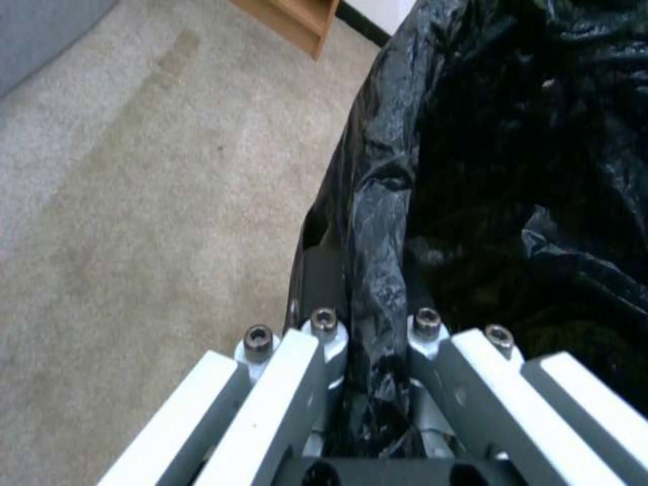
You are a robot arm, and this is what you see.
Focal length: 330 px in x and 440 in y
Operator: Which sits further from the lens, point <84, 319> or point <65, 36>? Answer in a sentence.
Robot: Comparing point <65, 36> with point <84, 319>, the object at greater depth is point <65, 36>.
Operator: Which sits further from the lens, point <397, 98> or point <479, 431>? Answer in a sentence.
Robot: Comparing point <479, 431> with point <397, 98>, the object at greater depth is point <397, 98>.
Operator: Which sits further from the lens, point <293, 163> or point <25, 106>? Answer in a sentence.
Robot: Comparing point <25, 106> with point <293, 163>, the object at greater depth is point <293, 163>.
